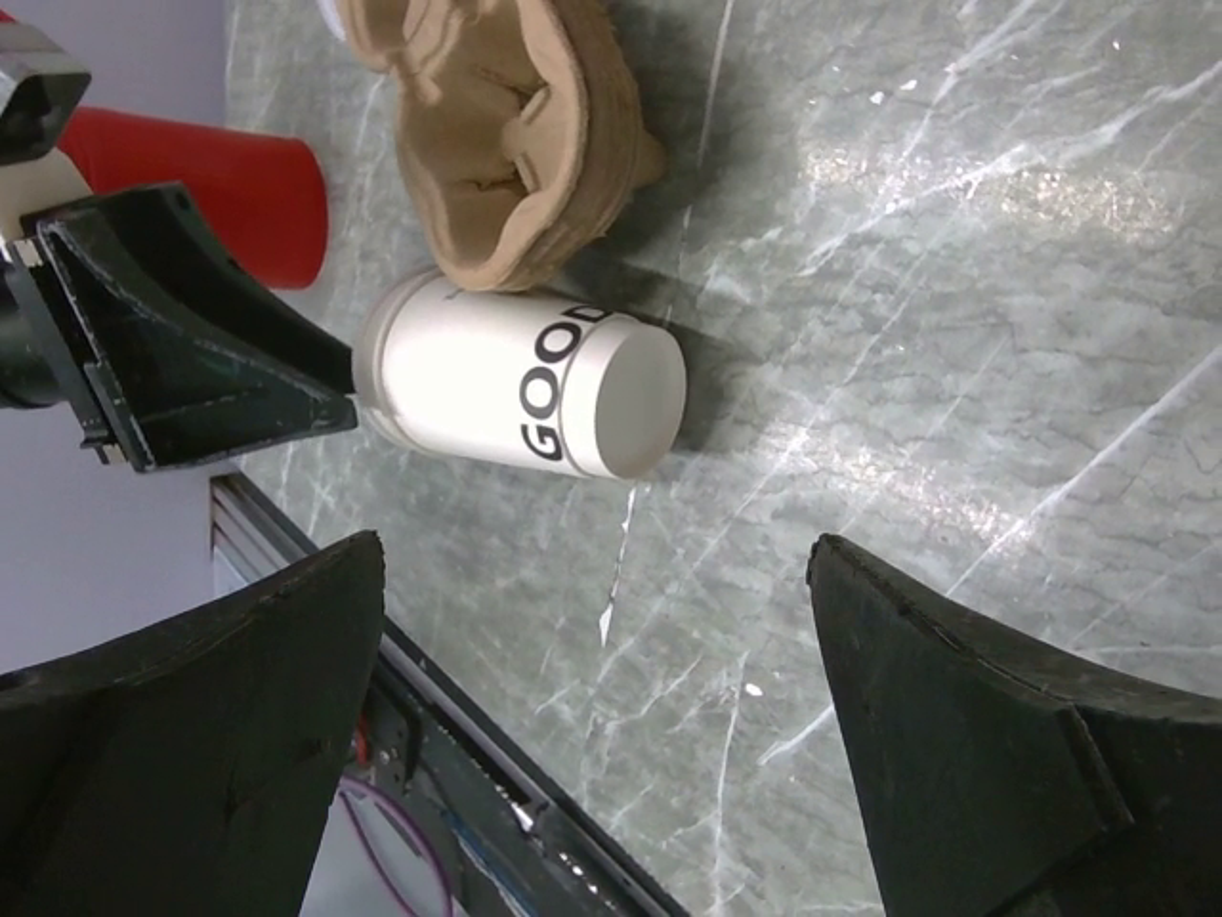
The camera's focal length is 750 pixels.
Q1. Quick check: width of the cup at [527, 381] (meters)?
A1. The cup at [527, 381]: about 0.069 meters.

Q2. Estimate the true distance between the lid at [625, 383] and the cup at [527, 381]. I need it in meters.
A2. I get 0.036 meters.

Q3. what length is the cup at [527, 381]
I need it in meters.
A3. Around 0.145 meters, longest side.

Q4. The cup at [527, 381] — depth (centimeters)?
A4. The depth is 28.0 centimeters.

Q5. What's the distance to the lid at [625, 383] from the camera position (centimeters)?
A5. That's 27.7 centimeters.

